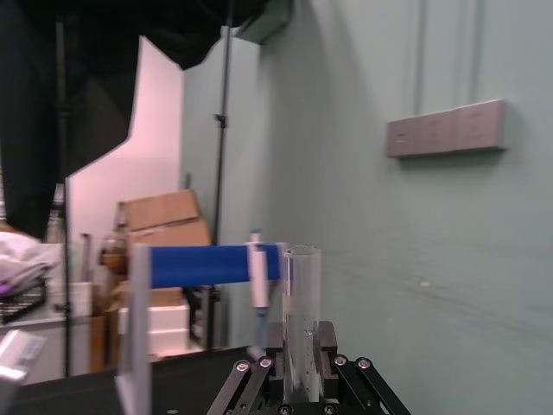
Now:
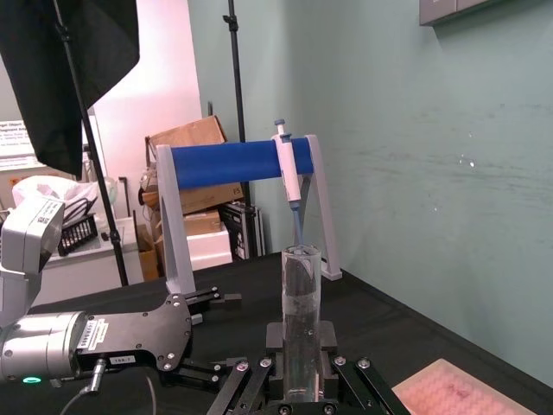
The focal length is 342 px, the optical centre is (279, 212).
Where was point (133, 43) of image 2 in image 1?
[125, 123]
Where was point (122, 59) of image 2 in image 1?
[112, 136]
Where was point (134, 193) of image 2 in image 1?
[95, 250]
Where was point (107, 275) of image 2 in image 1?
[48, 350]
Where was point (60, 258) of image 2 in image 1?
[2, 327]
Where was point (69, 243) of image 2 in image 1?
[16, 309]
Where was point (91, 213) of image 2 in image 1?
[45, 278]
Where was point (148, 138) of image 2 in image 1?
[121, 204]
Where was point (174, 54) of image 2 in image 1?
[161, 125]
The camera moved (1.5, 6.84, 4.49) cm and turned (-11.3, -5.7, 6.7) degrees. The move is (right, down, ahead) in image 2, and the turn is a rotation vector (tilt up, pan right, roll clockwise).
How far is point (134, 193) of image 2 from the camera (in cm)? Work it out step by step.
Match in image 1: (95, 250)
Lens distortion: small
Corrected for the turn = (95, 250) rotated by (11.3, 5.7, -6.7) degrees = (139, 200)
Disparity in y = 200 - 193 = 7 px, too small to triangulate
Estimated depth ≈ 251.2 cm
